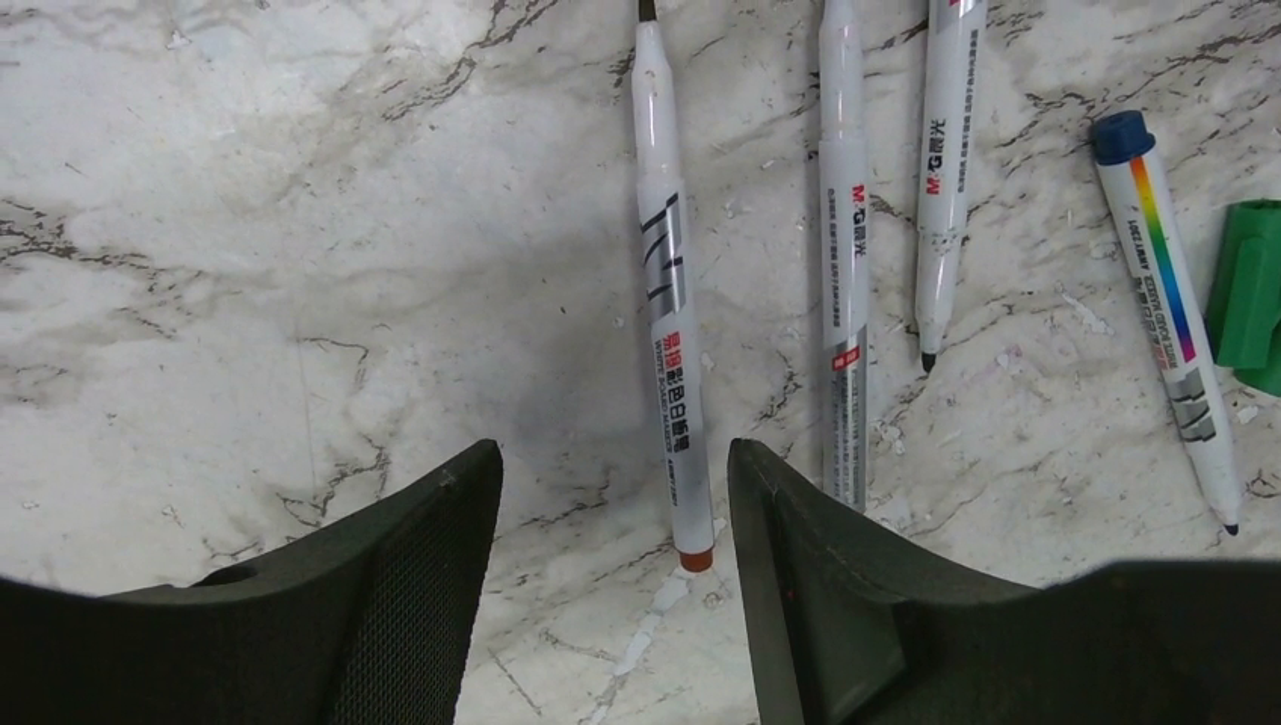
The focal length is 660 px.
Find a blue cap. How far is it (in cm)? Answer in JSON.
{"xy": [1123, 139], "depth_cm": 13.6}
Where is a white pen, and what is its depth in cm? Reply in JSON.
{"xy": [935, 215], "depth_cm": 14.0}
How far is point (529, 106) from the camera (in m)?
0.132
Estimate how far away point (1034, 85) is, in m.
0.139
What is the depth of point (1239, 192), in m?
0.153
